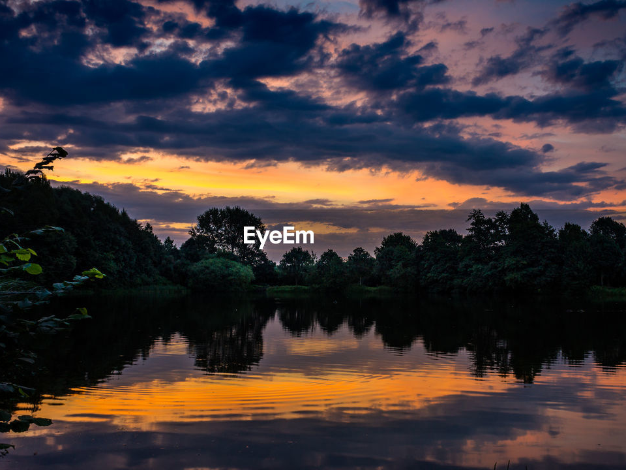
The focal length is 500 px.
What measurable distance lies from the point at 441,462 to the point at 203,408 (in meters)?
5.60

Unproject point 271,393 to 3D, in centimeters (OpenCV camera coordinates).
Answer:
(-102, 399, 1279)

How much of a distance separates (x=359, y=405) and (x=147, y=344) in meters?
13.0

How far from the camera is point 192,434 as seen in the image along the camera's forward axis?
368 inches

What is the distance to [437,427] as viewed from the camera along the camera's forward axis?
9.69 meters

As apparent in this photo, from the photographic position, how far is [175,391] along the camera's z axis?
13.0 meters

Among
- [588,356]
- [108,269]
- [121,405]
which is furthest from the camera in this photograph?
[108,269]

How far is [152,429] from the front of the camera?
31.6ft

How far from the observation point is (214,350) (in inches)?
808

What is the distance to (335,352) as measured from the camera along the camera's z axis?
65.5 feet

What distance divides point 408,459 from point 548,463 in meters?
2.21

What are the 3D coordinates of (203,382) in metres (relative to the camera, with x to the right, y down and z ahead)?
(-3.00, 4.09, 14.22)

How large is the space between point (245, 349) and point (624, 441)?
14765 millimetres

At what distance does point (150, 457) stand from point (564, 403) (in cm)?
905

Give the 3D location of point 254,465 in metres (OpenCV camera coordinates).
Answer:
(-0.89, 3.56, 7.84)

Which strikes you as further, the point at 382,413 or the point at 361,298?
the point at 361,298

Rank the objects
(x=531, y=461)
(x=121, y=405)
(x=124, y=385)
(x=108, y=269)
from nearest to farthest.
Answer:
(x=531, y=461), (x=121, y=405), (x=124, y=385), (x=108, y=269)

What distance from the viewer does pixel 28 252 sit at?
12.9 ft

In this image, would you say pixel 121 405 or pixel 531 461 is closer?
pixel 531 461

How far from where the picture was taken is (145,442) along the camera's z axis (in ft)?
29.0

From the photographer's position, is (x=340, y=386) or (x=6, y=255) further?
(x=340, y=386)

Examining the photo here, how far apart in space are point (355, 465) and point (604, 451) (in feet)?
14.2

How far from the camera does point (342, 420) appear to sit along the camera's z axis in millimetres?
10247
